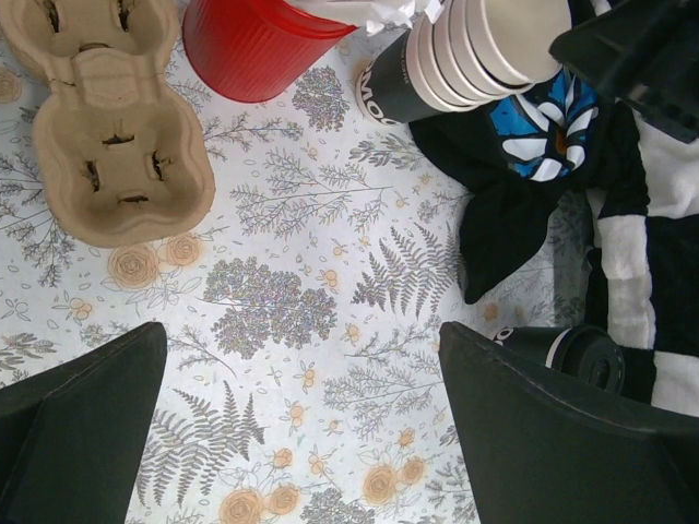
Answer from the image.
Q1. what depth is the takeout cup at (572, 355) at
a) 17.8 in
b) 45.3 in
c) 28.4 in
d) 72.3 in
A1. a)

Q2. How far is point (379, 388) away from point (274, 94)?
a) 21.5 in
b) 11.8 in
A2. b)

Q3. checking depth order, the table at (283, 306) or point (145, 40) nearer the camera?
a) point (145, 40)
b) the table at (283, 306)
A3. a)

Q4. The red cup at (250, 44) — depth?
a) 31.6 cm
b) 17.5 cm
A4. a)

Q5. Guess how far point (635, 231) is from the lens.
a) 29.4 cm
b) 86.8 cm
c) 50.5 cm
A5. c)

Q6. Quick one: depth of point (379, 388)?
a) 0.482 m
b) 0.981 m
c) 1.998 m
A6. a)

